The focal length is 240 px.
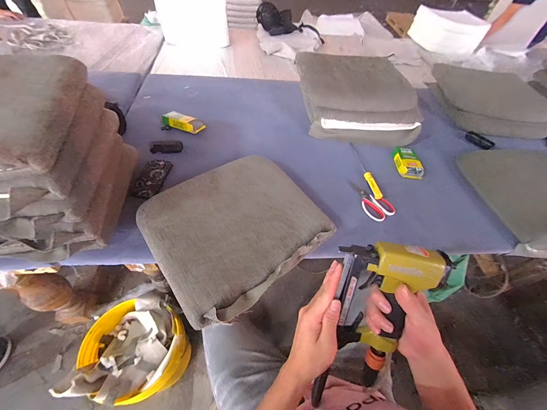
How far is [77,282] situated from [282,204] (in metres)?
1.143

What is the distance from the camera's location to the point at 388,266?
1.047ft

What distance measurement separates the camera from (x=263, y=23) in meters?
1.848

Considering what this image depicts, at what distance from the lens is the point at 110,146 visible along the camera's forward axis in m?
0.665

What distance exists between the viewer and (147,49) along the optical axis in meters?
1.611

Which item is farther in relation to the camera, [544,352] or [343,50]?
[343,50]

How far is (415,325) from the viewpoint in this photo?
32.9 cm

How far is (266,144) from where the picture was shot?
94.8 centimetres

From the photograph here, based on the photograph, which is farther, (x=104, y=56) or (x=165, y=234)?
(x=104, y=56)

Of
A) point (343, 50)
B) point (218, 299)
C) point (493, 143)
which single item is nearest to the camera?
point (218, 299)

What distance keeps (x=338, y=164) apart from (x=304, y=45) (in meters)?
1.318

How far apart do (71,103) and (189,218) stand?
35.9 centimetres

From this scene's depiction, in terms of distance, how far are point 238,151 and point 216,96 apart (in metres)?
0.352

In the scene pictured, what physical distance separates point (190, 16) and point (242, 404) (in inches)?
84.57

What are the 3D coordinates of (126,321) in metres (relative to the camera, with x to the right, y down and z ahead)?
(-0.573, 0.456, 0.939)

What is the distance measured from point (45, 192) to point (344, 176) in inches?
31.92

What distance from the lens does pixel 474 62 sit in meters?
1.976

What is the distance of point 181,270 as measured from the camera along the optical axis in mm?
541

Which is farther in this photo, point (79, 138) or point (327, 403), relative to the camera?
point (79, 138)

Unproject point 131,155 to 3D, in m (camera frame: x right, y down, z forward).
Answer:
(-0.449, -0.155, 0.759)

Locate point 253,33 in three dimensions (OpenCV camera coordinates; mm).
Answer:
(-159, -1346, 1887)

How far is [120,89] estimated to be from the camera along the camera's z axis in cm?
106.3

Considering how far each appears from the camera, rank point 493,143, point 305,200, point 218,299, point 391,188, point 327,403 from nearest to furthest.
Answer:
point 327,403, point 218,299, point 305,200, point 391,188, point 493,143
